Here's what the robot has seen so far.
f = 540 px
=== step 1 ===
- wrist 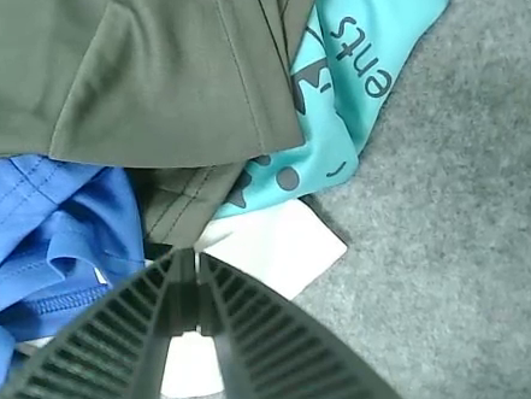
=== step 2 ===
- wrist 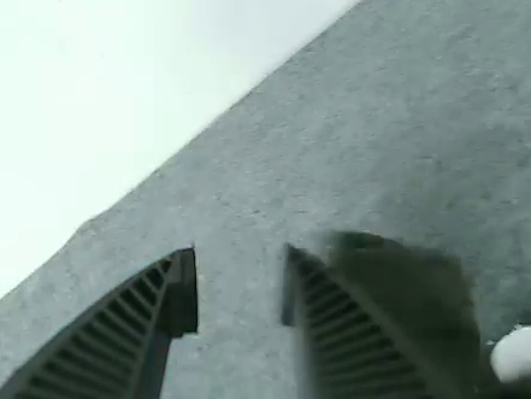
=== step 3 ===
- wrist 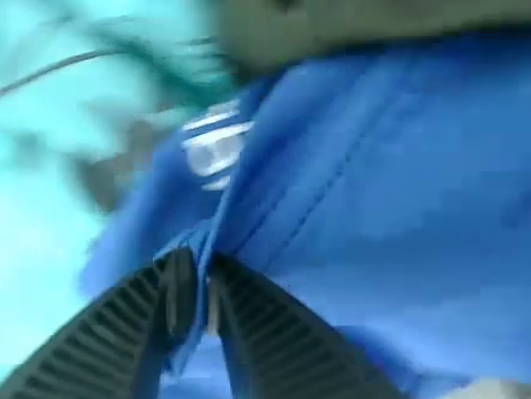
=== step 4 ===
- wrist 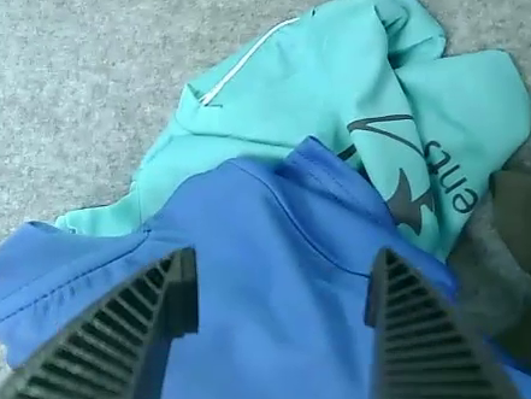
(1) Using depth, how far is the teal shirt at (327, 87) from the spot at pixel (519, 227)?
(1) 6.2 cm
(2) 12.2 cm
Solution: 2
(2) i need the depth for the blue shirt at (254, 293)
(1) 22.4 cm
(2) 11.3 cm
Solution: 1
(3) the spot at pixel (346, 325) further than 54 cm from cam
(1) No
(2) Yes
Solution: 1
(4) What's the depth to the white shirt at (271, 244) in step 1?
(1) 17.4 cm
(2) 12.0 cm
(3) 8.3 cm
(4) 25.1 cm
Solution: 4
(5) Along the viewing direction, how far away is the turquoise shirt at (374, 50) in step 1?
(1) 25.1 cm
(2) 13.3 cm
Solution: 1
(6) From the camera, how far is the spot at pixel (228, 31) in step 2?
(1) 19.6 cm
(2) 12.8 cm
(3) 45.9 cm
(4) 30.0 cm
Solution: 3
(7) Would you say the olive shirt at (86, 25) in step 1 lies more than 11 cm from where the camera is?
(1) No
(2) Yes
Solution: 2
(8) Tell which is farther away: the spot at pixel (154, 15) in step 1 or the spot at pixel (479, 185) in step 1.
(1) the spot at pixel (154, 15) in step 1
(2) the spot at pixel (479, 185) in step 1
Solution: 2
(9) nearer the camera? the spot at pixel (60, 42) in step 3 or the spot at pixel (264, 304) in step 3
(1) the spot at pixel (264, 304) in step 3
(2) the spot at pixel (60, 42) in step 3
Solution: 1
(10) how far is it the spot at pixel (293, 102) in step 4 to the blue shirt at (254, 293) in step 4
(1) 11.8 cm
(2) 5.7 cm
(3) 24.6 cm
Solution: 1
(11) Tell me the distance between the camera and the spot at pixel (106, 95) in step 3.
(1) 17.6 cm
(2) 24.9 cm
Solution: 1
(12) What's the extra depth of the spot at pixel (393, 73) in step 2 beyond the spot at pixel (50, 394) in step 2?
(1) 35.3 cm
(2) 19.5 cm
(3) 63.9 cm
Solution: 1
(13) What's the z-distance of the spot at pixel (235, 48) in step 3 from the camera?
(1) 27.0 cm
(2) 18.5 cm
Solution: 2
